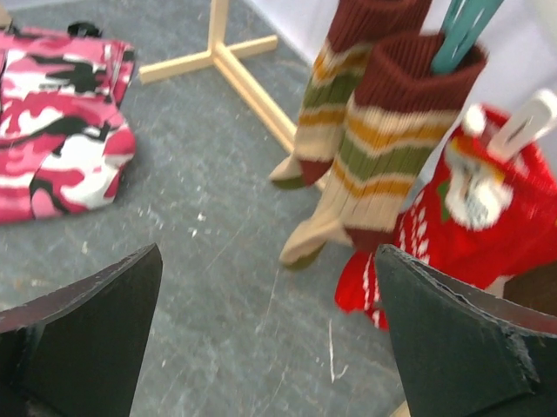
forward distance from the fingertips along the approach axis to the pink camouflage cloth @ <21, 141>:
274 mm
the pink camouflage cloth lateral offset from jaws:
left by 307 mm
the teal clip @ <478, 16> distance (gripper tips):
157 mm
